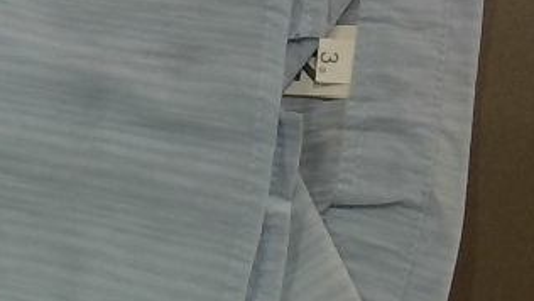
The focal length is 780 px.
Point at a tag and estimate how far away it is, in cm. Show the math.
Pixel: (326, 73)
Edge pixels: (317, 96), (322, 37)
Size in pixels = √((322 − 317)² + (96 − 37)²) = 59 px
Actual size ≈ 2.0 cm
Distance from the camera = focal length × actual size ÷ size in pixels = 780 × 2.0 ÷ 59 = 26.4 cm
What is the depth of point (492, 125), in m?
0.259
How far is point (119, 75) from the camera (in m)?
0.276
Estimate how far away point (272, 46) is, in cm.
26.9
